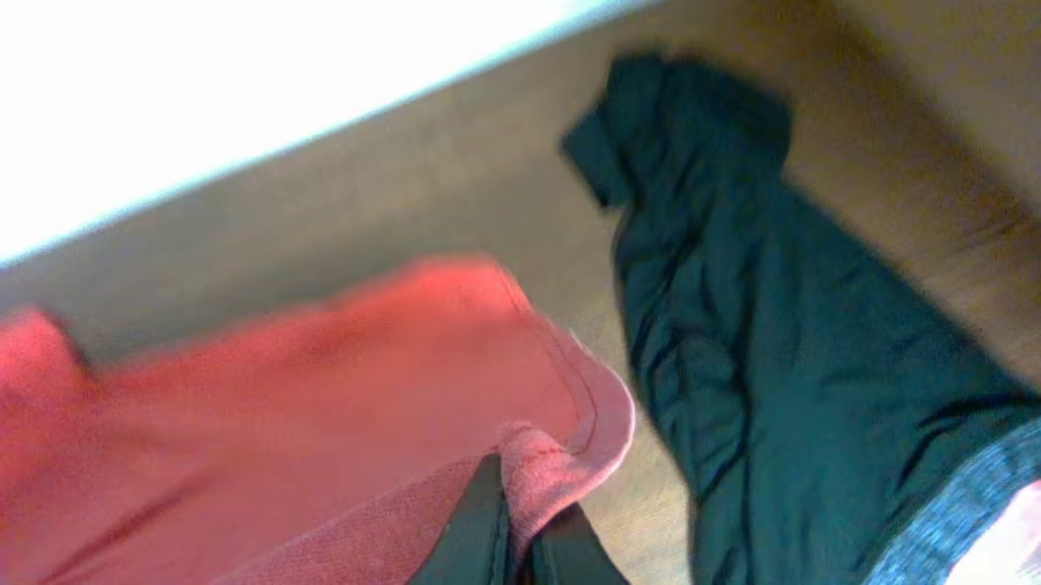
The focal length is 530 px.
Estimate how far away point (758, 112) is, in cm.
52.0
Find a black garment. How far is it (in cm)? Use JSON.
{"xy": [822, 392], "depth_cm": 42.2}
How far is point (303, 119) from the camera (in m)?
0.569
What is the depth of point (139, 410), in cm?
44.4
